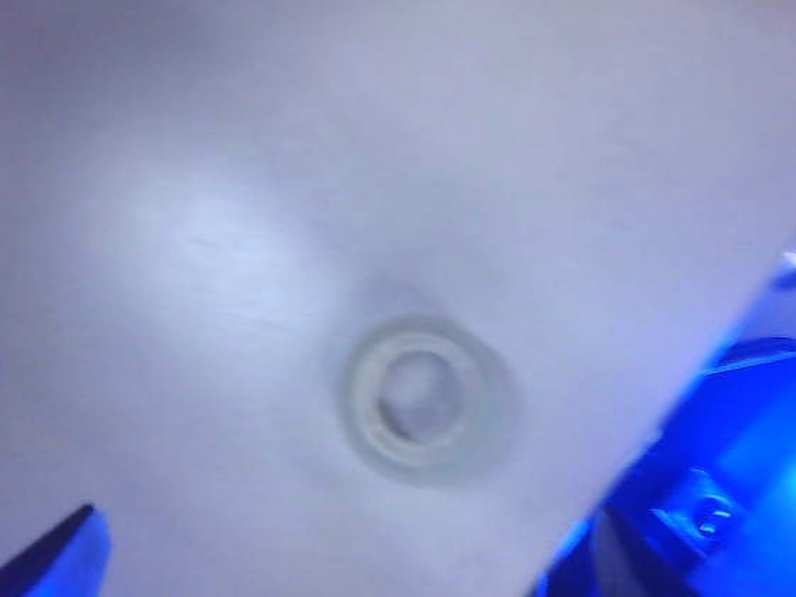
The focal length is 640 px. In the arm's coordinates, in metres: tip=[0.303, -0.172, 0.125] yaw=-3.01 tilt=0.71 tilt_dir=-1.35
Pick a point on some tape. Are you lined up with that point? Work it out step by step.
Tape: pixel (419, 400)
Where the gripper would land, going straight down: (401, 451)
Offset right in the picture ~ 0.005 m
Offset up in the picture ~ 0.014 m
Picture right, in the arm's axes = (cos(yaw), sin(yaw)) = (cos(-3.01), sin(-3.01)) = (-0.991, -0.131)
Picture up, in the arm's axes = (-sin(yaw), cos(yaw)) = (0.131, -0.991)
Move = offset right * picture right + offset up * picture up = 0.005 * (-0.991, -0.131) + 0.014 * (0.131, -0.991) = (-0.003, -0.015) m
New position = tip + move = (0.303, -0.172) + (-0.003, -0.015) = (0.300, -0.187) m
Distance to move = sqrt((-0.003)**2 + (-0.015)**2) = 0.015 m
Lined up (within 0.02 m)? 0.015 < 0.02, so yes
